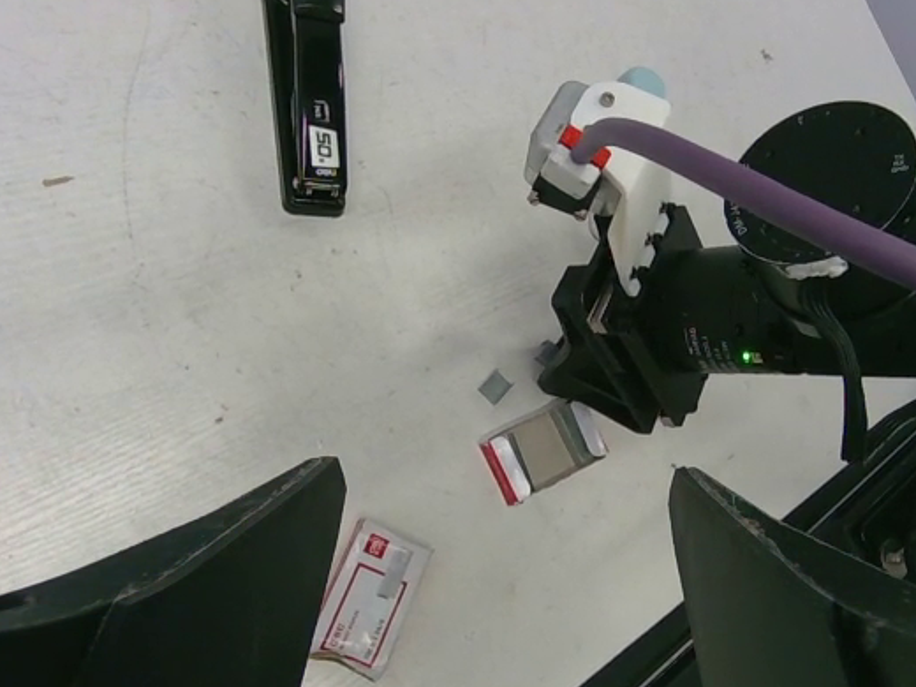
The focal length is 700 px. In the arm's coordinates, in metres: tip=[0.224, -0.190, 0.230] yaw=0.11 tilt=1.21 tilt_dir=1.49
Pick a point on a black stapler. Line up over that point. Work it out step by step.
Black stapler: at (305, 0)
Where the gripper would land: (316, 544)
Offset right in the picture ≈ -0.042 m
Offset up in the picture ≈ 0.251 m
Picture right, in the arm's axes = (cos(yaw), sin(yaw)) = (cos(0.11), sin(0.11)) = (0.994, 0.110)
Picture up, in the arm's axes = (-sin(yaw), cos(yaw)) = (-0.110, 0.994)
Move = offset right * picture right + offset up * picture up = -0.042 * (0.994, 0.110) + 0.251 * (-0.110, 0.994) = (-0.069, 0.245) m
New position = tip + move = (0.224, -0.190) + (-0.069, 0.245) = (0.155, 0.055) m
Length of the move = sqrt((-0.069)^2 + 0.245^2) = 0.255 m
Lined up to begin with (within 0.02 m)? 0.255 >= 0.02, so no
